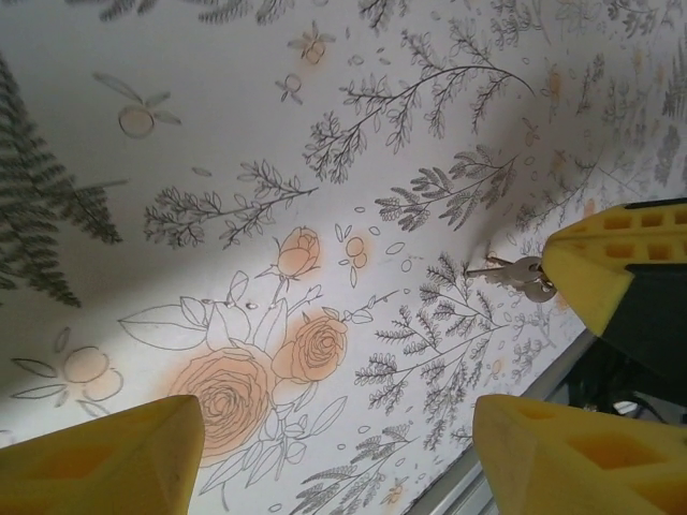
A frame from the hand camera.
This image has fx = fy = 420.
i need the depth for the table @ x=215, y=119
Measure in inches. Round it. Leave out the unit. 5
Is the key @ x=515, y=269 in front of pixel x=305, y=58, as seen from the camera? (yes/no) no
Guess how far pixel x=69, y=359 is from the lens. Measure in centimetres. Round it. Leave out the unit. 11
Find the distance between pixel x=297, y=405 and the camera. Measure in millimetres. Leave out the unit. 160
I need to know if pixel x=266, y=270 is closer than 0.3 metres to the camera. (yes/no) yes
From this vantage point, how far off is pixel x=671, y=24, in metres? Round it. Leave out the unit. 0.36
